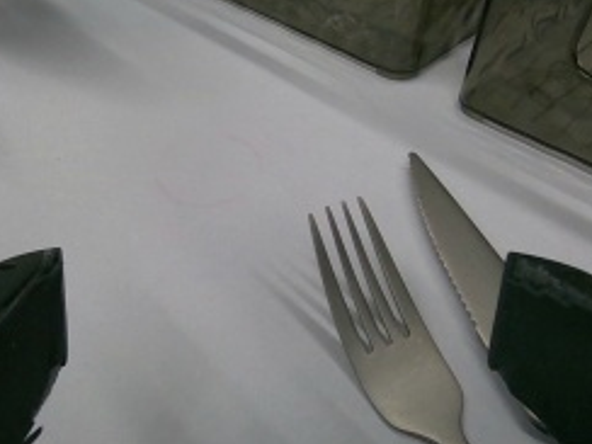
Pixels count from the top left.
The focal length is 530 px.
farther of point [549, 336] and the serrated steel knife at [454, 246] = The serrated steel knife at [454, 246]
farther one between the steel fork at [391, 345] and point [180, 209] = Point [180, 209]
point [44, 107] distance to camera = 219 millimetres
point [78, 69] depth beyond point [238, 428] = 113 millimetres
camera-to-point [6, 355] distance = 65 millimetres
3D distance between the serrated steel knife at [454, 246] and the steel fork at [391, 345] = 41 millimetres
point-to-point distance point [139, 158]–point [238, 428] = 112 millimetres
